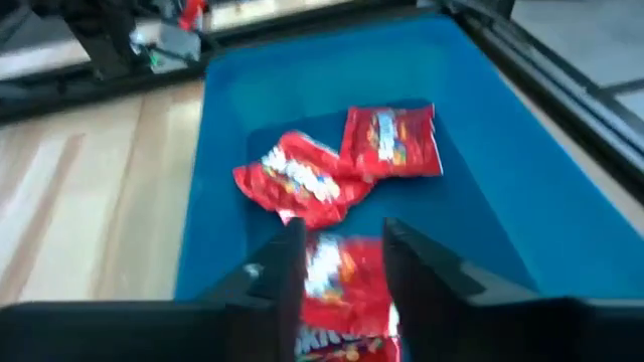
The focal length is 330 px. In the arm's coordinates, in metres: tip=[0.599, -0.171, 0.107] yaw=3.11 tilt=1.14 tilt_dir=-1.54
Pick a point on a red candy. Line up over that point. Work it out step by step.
Red candy: at (342, 287)
Going straight down, the gripper lands at: (361, 320)
Error right in the image ≈ -0.009 m
Error up in the image ≈ 0.017 m
Image right, in the arm's axes = (cos(yaw), sin(yaw)) = (cos(3.11), sin(3.11)) = (-1.000, 0.032)
Image up, in the arm's axes = (-sin(yaw), cos(yaw)) = (-0.032, -1.000)
Move = error right · image right + error up · image up = -0.009 · (-1.000, 0.032) + 0.017 · (-0.032, -1.000) = (0.008, -0.017) m
Target = tip + move = (0.599, -0.171) + (0.008, -0.017) = (0.607, -0.188) m
Length of the move = √(0.008² + (-0.017)²) = 0.019 m
Lined up before the move (within 0.02 m)? 0.019 < 0.02, so yes
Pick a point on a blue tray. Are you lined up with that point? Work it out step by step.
Blue tray: at (483, 151)
Going straight down, the gripper lands at: (361, 320)
Error right in the image ≈ 0.091 m
Error up in the image ≈ 0.103 m
Image right, in the arm's axes = (cos(yaw), sin(yaw)) = (cos(3.11), sin(3.11)) = (-1.000, 0.032)
Image up, in the arm's axes = (-sin(yaw), cos(yaw)) = (-0.032, -1.000)
Move = error right · image right + error up · image up = 0.091 · (-1.000, 0.032) + 0.103 · (-0.032, -1.000) = (-0.094, -0.100) m
Target = tip + move = (0.599, -0.171) + (-0.094, -0.100) = (0.505, -0.271) m
Length of the move = √((-0.094)² + (-0.100)²) = 0.137 m
Lined up (within 0.02 m)? 0.137 ≥ 0.02, so no
